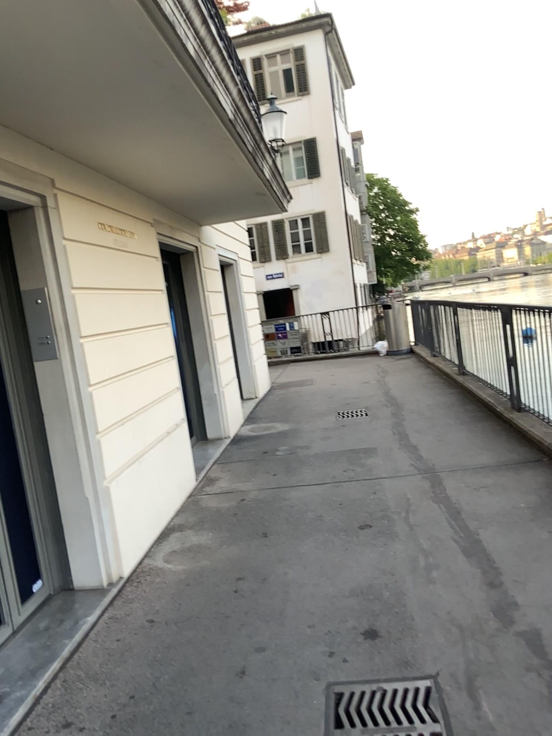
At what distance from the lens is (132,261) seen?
14.5ft

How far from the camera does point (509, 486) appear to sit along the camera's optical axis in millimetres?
4133

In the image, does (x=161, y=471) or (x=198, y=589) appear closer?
(x=198, y=589)

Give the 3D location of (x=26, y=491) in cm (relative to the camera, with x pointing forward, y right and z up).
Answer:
(322, -132, -66)

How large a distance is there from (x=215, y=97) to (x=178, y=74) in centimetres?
41

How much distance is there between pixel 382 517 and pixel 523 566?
3.43 feet

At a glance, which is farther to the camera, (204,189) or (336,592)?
(204,189)

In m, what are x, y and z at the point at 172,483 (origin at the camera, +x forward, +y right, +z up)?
(4.64, -0.79, -0.89)

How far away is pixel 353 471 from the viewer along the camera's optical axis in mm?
4984

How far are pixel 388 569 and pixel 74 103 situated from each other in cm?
268

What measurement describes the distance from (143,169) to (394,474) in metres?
2.86

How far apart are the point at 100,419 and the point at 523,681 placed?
8.13 feet

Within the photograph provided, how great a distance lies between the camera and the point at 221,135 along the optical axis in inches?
133

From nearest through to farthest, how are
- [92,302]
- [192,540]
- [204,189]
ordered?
[92,302]
[192,540]
[204,189]

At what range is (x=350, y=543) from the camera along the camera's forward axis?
3.56 metres

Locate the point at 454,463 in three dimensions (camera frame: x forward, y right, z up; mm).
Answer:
(4781, 1384, -758)

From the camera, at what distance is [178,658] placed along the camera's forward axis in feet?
8.55

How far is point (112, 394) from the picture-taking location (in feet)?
12.4

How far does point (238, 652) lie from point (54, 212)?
7.74ft

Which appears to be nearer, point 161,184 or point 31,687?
point 31,687

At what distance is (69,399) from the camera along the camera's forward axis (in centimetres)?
330

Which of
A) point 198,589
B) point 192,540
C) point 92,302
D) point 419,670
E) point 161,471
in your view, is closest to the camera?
point 419,670

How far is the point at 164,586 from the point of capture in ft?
10.9
